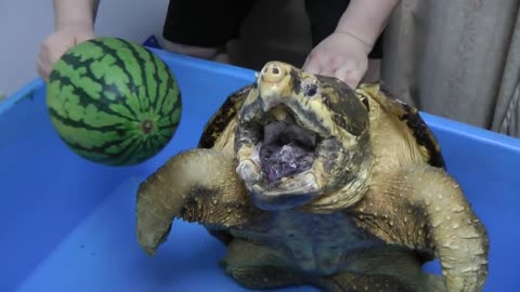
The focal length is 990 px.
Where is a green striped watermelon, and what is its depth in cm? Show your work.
Position in the image: (113, 102)
Edge pixels: (53, 69), (173, 134)
Size in pixels = √((173 - 53)² + (134 - 69)²) = 136 px
Physical size ≈ 19.5 cm
Depth = focal length × physical size / size in pixels = 990 × 19.5 / 136 = 141.9 cm
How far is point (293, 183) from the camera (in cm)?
126.3
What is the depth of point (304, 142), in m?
1.32
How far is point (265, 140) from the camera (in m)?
1.32
